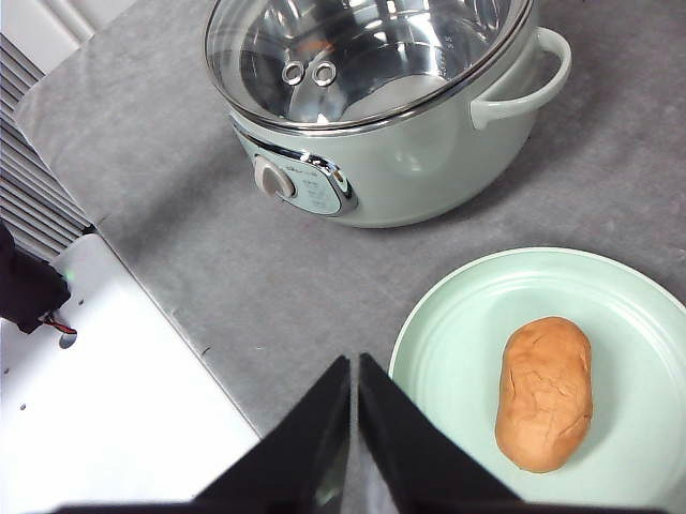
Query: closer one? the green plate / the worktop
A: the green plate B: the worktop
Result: A: the green plate
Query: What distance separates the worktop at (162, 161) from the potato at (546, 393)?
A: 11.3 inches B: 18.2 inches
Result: B: 18.2 inches
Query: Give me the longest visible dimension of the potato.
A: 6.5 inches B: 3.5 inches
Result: B: 3.5 inches
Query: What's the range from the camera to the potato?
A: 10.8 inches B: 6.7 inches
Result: A: 10.8 inches
